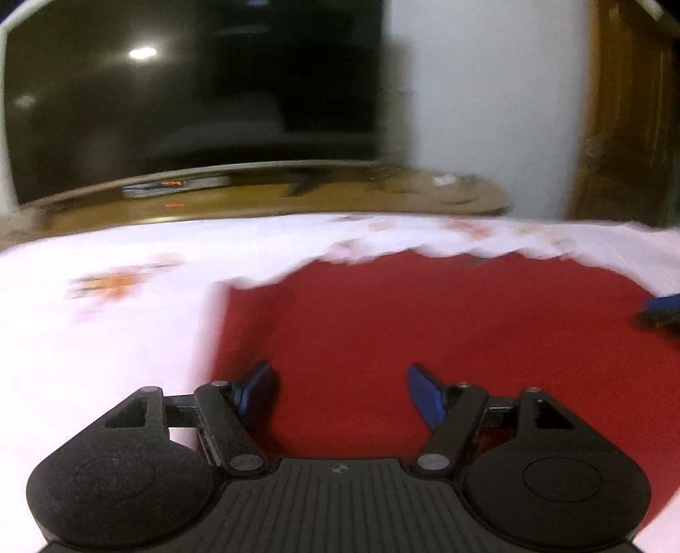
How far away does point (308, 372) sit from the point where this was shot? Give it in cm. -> That's 13.9 cm.
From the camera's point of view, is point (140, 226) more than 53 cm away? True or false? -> false
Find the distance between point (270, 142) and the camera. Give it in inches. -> It's 27.4 in away.
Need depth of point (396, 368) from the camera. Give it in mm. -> About 143 mm.
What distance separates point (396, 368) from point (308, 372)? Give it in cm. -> approx 4.0 cm
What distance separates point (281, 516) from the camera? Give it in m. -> It's 0.046 m away.
